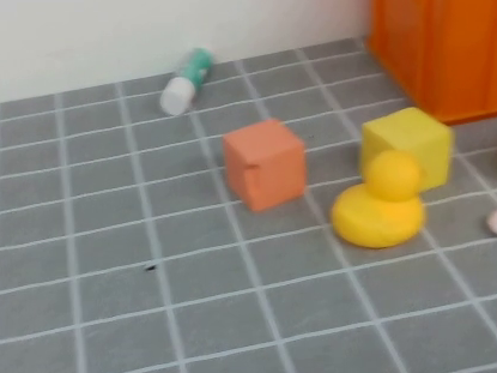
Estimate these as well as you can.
- How much is the width of the yellow duck at (379, 212)? Report lengths in mm.
- Roughly 42 mm
- The yellow block at (411, 130) and the crate at (474, 44): distance? Report lengths in mm.
- Roughly 77 mm
